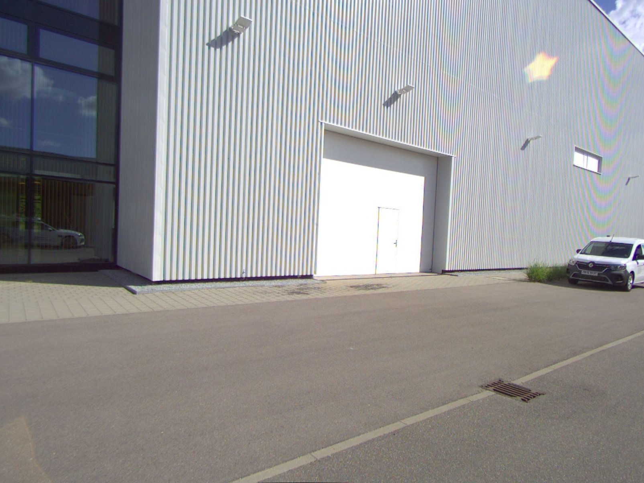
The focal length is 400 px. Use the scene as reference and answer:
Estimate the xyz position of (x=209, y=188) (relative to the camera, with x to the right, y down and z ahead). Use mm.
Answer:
(-2707, -1218, 9400)

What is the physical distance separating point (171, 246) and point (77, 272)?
3337 millimetres

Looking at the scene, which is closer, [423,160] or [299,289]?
[299,289]

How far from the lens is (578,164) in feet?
77.4

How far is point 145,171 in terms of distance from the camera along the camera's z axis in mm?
9071

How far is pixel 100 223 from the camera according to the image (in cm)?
1324

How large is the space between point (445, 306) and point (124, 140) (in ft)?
30.4

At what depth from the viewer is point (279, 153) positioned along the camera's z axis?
34.7 feet

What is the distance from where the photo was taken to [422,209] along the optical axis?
1564 cm

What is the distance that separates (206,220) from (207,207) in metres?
0.30

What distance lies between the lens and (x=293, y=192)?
10903mm

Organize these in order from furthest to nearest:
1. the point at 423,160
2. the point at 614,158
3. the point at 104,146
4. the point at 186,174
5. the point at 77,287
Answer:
1. the point at 614,158
2. the point at 423,160
3. the point at 104,146
4. the point at 186,174
5. the point at 77,287

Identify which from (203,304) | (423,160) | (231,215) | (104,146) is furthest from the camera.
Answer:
(423,160)

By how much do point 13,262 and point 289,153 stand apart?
25.4 feet

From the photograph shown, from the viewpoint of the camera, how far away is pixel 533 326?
24.2 feet

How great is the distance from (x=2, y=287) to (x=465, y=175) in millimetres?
15279

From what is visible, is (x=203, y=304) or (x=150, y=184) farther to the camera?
(x=150, y=184)

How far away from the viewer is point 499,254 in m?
18.3

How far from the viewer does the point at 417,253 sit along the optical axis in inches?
615

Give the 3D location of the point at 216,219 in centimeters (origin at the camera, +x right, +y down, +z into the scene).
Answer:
(-257, -52, 954)

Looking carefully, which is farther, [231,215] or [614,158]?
[614,158]

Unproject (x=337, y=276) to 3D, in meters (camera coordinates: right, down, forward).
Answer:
(0.47, 1.04, 12.37)

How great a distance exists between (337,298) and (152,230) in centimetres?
430
